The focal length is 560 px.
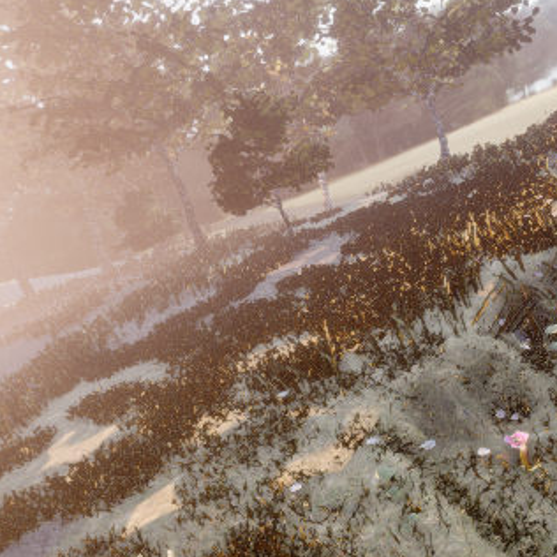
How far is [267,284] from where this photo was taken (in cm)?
2821

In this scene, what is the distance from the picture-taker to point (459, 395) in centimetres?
1162

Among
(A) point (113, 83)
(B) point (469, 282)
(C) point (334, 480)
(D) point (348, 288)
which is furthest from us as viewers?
(A) point (113, 83)

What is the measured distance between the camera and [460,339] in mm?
13106

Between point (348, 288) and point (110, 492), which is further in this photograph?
point (348, 288)

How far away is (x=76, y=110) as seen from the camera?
37864mm

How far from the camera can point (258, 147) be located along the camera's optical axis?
1172 inches

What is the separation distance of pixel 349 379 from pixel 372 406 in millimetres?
1146

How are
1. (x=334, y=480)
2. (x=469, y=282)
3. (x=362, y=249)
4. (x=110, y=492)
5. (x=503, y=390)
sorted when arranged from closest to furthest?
1. (x=334, y=480)
2. (x=503, y=390)
3. (x=110, y=492)
4. (x=469, y=282)
5. (x=362, y=249)

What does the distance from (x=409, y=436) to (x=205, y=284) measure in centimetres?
2615

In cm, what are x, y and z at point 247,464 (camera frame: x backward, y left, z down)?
(-1133, 62, 382)

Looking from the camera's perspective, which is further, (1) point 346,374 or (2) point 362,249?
(2) point 362,249

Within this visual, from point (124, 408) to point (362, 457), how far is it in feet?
36.0

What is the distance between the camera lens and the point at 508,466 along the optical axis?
9.59 meters

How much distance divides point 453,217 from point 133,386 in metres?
15.1

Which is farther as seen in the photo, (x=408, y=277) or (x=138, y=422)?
(x=408, y=277)

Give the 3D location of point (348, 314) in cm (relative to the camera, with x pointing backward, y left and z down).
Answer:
(-1805, -224, 120)

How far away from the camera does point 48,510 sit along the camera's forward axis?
13.0 m

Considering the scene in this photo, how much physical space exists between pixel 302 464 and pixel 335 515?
2086 mm

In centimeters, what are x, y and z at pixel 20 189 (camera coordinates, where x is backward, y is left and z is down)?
(-6674, 3018, -1023)

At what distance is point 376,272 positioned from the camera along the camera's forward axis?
20.8 meters

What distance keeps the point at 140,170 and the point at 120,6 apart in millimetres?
25308

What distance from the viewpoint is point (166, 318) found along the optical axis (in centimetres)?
2942
